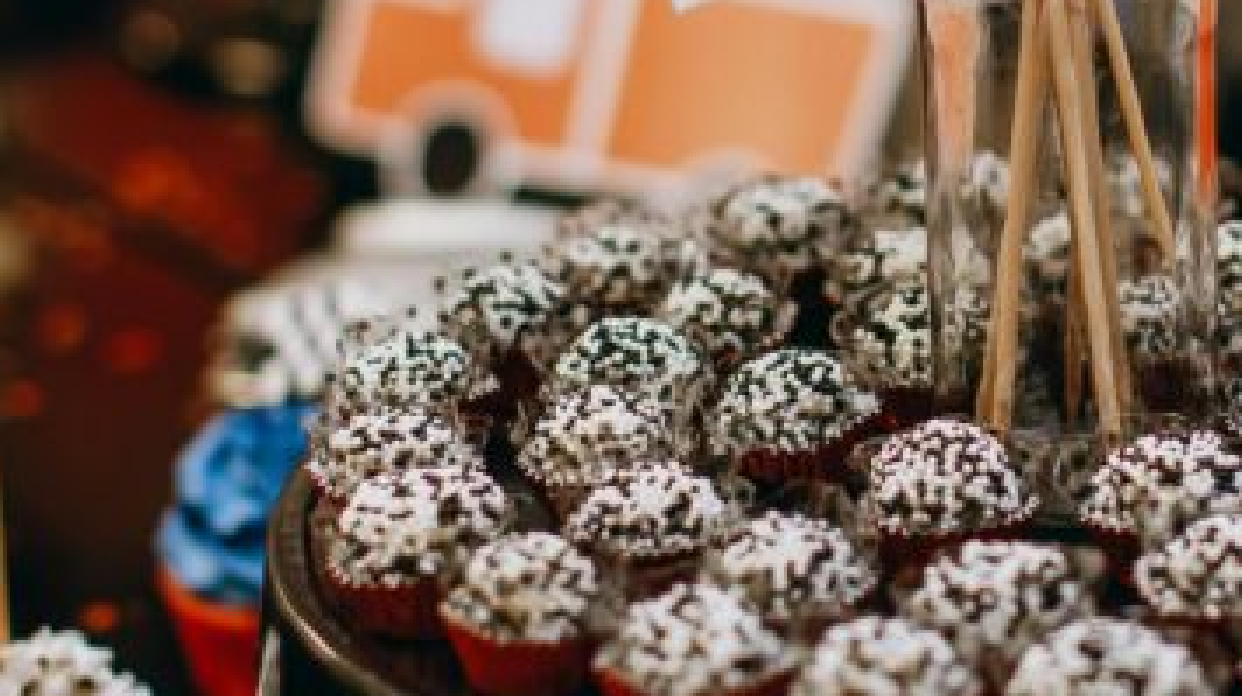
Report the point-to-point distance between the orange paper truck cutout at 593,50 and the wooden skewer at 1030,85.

0.43 metres

